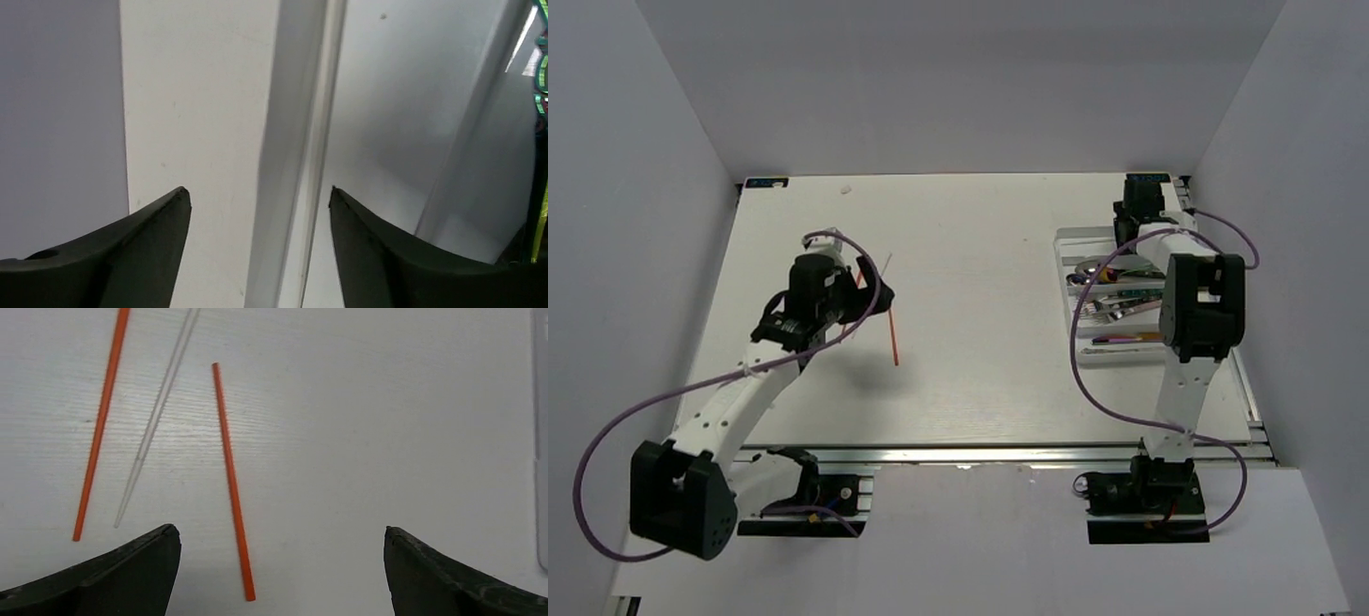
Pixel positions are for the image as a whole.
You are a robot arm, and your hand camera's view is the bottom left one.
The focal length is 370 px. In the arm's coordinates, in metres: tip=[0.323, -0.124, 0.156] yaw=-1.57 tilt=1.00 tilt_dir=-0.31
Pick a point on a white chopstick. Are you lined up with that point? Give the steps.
White chopstick: pixel (164, 395)
Where the gripper would land, going straight down: (206, 521)
Error right in the image ≈ -0.032 m
Error up in the image ≈ 0.094 m
Image right, in the arm's axes = (cos(yaw), sin(yaw)) = (cos(-1.57), sin(-1.57)) = (0.001, -1.000)
Image up, in the arm's axes = (-sin(yaw), cos(yaw)) = (1.000, 0.001)
Move = error right · image right + error up · image up = -0.032 · (0.001, -1.000) + 0.094 · (1.000, 0.001) = (0.094, 0.032) m
Target = tip + move = (0.323, -0.124) + (0.094, 0.032) = (0.417, -0.092) m
Length of the move = √(0.094² + 0.032²) = 0.099 m
Lined up (within 0.02 m)? 0.099 ≥ 0.02, so no
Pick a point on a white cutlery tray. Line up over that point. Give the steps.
White cutlery tray: pixel (542, 432)
Where the gripper would land, going straight down: (206, 521)
Error right in the image ≈ 0.389 m
Error up in the image ≈ 0.102 m
Image right, in the arm's axes = (cos(yaw), sin(yaw)) = (cos(-1.57), sin(-1.57)) = (0.001, -1.000)
Image up, in the arm's axes = (-sin(yaw), cos(yaw)) = (1.000, 0.001)
Move = error right · image right + error up · image up = 0.389 · (0.001, -1.000) + 0.102 · (1.000, 0.001) = (0.102, -0.389) m
Target = tip + move = (0.323, -0.124) + (0.102, -0.389) = (0.425, -0.513) m
Length of the move = √(0.102² + (-0.389)²) = 0.402 m
Lined up before the move (within 0.02 m)? 0.402 ≥ 0.02, so no
